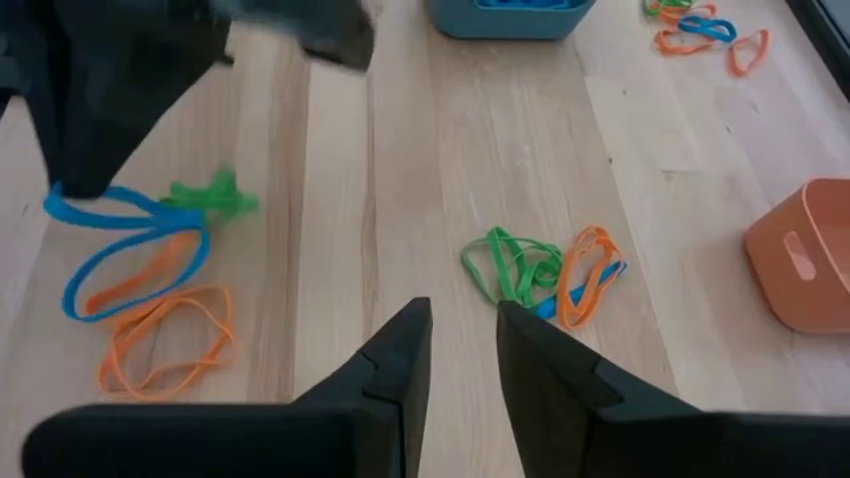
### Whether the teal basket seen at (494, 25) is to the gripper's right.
yes

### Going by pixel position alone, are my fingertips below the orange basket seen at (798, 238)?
yes

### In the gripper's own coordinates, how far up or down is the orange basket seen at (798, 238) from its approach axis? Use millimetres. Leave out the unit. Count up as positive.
-41

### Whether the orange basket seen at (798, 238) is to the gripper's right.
yes

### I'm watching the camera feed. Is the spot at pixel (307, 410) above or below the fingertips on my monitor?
below

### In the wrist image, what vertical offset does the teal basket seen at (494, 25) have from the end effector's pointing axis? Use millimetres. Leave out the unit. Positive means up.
98

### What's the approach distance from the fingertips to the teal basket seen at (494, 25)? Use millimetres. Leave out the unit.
302

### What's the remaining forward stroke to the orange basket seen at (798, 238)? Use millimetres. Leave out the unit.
168

